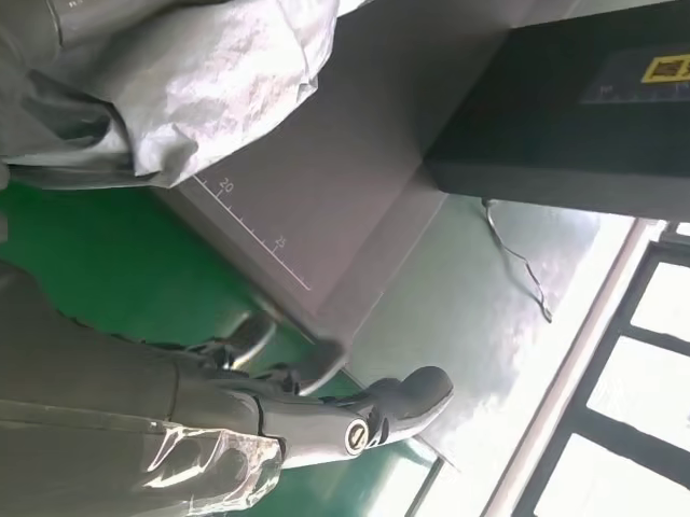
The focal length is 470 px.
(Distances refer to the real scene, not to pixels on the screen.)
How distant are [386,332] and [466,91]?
21.1 cm

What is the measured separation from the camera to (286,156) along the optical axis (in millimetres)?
267

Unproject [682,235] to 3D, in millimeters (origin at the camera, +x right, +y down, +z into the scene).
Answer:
(2075, -142, 2921)

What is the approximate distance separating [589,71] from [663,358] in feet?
9.726

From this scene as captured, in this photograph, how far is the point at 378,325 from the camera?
41.0cm

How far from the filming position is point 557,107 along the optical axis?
303 mm

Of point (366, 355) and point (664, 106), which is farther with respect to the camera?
point (366, 355)

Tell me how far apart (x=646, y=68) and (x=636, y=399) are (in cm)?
288.1

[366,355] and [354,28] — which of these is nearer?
[354,28]

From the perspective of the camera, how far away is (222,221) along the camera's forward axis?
0.817 ft

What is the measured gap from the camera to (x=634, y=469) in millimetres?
2438

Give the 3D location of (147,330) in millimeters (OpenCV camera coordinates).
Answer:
(-134, 48, 306)

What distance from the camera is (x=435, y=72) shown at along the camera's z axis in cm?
33.4

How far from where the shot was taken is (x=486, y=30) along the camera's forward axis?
36.2 cm

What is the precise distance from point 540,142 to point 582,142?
0.081 feet

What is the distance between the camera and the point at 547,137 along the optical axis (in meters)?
0.293

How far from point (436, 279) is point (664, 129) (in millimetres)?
233

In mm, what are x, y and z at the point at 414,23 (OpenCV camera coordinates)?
(46, -157, 311)

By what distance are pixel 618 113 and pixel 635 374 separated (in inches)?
115.38

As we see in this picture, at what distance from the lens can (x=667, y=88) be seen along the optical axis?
0.269m
